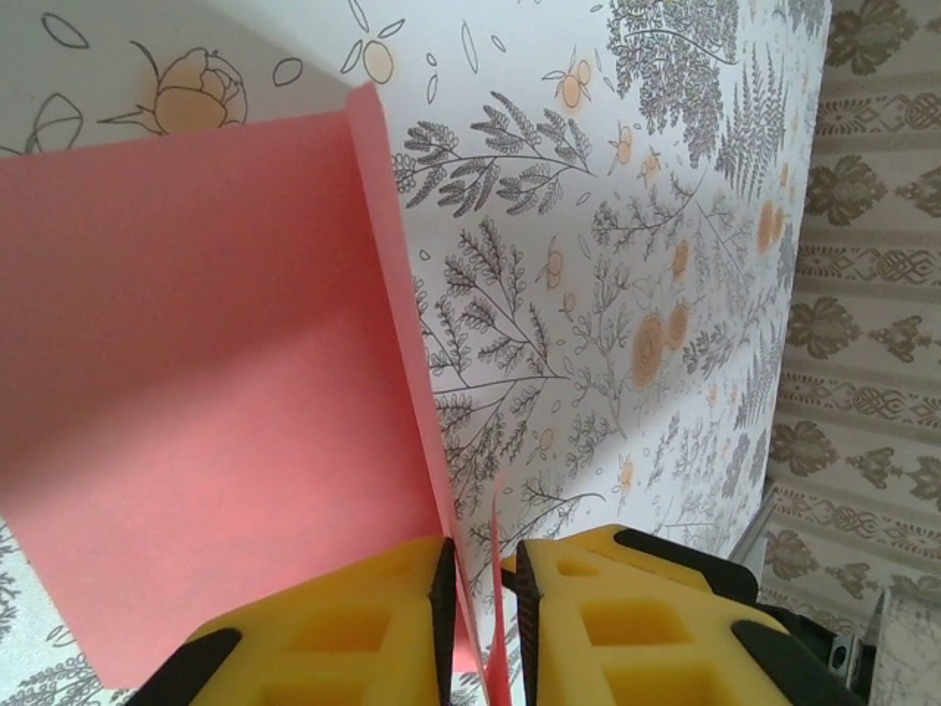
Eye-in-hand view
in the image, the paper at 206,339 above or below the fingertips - above
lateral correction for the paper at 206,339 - left
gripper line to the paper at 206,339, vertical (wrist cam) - up: 2.5 cm
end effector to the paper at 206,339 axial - 3.4 cm
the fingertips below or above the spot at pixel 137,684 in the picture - above
